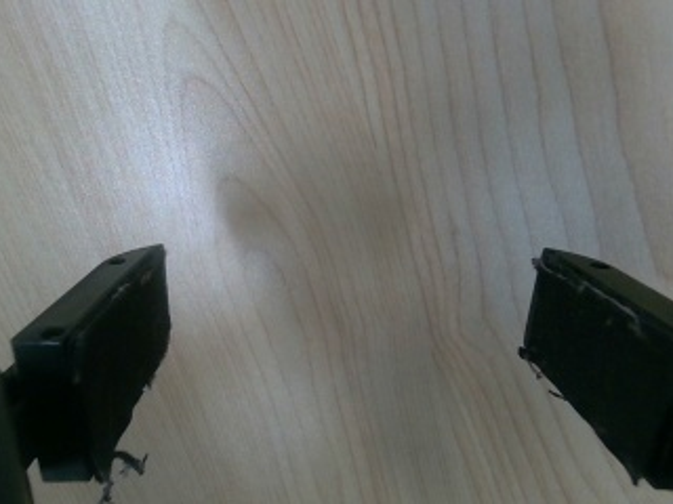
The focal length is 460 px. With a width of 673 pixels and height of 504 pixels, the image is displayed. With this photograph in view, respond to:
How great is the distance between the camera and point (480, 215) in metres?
0.140

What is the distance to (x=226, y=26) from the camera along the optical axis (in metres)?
0.122

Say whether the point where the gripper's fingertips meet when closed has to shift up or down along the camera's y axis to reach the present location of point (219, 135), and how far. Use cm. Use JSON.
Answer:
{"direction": "up", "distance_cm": 4.0}

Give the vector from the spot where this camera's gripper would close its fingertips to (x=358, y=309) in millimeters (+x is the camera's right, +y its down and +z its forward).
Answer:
(7, 12, 34)

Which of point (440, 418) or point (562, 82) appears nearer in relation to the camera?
point (562, 82)

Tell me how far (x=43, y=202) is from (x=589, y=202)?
0.538ft

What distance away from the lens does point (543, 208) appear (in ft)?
0.463

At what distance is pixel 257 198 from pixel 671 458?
0.108 m

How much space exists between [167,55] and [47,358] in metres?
0.094

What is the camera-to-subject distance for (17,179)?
129mm

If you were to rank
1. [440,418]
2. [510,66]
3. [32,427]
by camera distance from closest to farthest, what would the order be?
[32,427]
[510,66]
[440,418]

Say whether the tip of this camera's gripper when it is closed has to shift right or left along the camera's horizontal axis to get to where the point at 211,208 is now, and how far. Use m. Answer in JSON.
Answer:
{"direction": "left", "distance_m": 0.038}

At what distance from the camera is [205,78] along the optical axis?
125 millimetres

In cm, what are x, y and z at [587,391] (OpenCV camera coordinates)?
(4.5, 2.5, 8.5)

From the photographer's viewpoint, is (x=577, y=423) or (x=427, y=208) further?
(x=577, y=423)

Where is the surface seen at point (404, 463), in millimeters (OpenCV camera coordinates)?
(24, 75, 163)

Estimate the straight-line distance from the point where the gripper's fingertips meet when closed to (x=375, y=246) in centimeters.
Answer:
3.2

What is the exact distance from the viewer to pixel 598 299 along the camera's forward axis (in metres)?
0.081

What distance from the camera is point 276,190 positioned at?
13.5 cm

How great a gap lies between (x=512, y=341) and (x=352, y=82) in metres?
0.096

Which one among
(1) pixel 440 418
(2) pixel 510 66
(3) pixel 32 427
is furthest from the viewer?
(1) pixel 440 418

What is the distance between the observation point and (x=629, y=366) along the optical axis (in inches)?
2.94

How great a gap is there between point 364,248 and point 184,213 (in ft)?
0.183

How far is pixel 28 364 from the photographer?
0.059 meters

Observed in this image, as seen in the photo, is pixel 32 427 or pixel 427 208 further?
pixel 427 208

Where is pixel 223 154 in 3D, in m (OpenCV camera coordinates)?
(-0.033, -0.029, 0.131)

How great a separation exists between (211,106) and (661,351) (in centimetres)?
11.5
